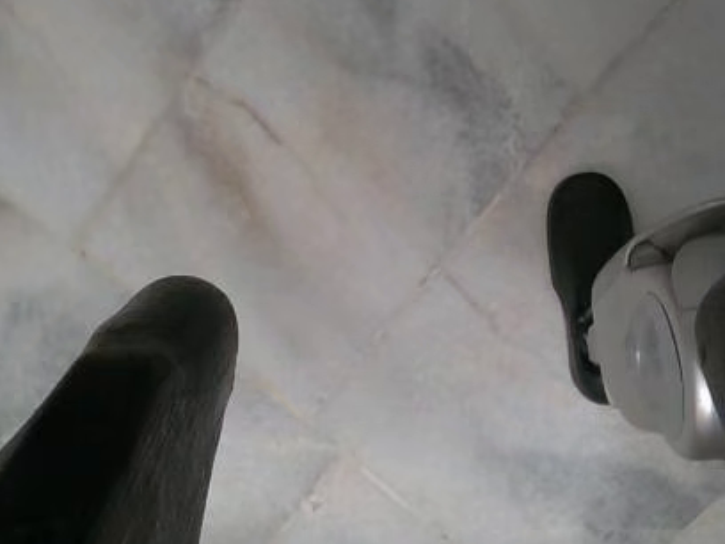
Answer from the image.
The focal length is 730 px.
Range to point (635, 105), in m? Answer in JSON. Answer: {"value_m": 0.558}
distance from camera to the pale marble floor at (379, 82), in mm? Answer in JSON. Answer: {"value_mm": 593}
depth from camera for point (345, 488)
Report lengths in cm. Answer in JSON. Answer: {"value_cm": 64.8}
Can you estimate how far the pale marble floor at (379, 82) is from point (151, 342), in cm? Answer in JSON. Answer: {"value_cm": 53.7}
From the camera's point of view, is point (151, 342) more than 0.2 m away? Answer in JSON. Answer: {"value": false}
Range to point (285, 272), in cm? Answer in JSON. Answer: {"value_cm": 63.0}
